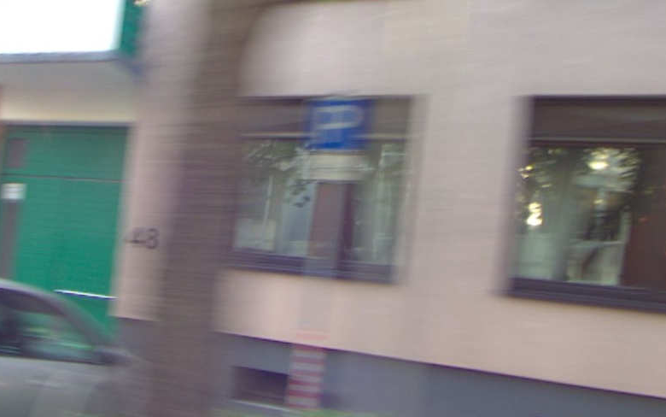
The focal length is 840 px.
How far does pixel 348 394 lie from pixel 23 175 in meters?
5.59

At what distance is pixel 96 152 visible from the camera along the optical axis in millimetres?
11000

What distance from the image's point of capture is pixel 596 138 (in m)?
8.74

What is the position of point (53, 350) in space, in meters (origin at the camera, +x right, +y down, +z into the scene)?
(-1.87, 0.91, 5.39)

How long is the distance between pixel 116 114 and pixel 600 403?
6576 millimetres

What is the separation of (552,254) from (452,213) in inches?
49.7

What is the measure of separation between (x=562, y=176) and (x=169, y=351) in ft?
22.6

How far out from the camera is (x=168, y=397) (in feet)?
9.94

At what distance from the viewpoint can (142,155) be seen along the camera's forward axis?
10.4m

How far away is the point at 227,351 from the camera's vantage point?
10.2 feet

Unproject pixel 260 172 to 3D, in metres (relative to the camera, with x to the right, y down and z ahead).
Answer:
(-0.28, -0.13, 3.27)

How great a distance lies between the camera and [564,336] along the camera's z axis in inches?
331

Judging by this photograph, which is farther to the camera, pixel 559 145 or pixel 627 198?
pixel 627 198

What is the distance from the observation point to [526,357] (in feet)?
27.9

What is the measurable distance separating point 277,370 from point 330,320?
33.0 inches

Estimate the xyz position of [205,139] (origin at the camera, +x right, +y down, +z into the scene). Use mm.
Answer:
(-476, -243, 3110)

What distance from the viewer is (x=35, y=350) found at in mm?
5257

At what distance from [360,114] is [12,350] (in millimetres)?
3349

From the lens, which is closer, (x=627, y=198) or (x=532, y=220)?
(x=532, y=220)

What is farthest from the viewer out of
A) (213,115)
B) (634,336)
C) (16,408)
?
(634,336)

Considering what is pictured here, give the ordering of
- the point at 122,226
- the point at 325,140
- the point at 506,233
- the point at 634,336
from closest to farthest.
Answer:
1. the point at 325,140
2. the point at 634,336
3. the point at 506,233
4. the point at 122,226

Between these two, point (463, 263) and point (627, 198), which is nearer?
point (463, 263)

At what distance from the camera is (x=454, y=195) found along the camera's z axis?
29.2 ft
